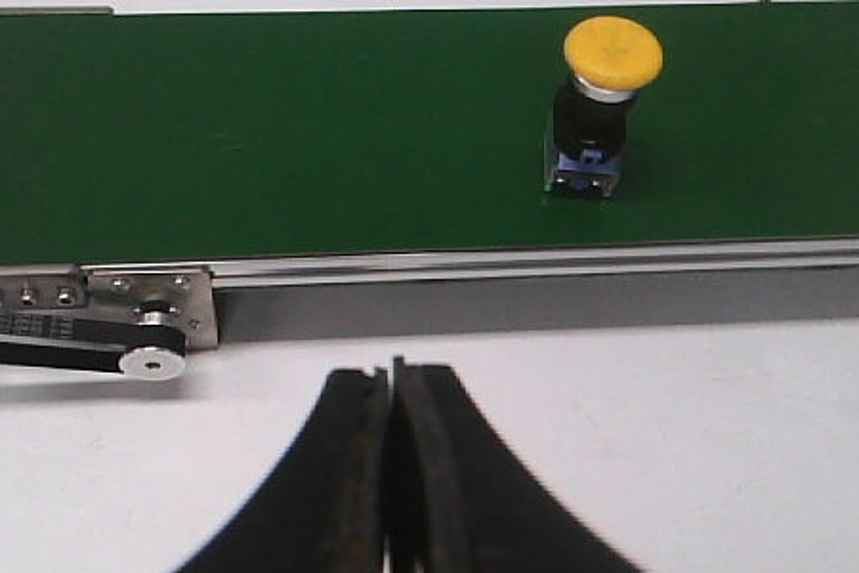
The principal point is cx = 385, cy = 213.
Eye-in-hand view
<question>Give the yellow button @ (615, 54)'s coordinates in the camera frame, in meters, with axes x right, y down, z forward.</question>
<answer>[0.089, -0.061, 0.362]</answer>
